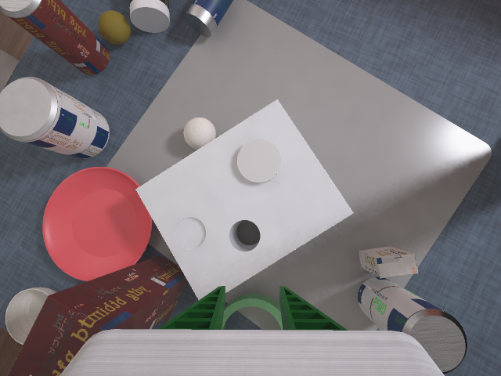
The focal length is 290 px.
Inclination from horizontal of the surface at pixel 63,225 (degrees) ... 27
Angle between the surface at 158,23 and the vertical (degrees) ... 0
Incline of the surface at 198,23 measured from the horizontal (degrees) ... 89
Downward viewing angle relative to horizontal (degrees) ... 83
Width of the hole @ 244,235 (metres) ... 0.035
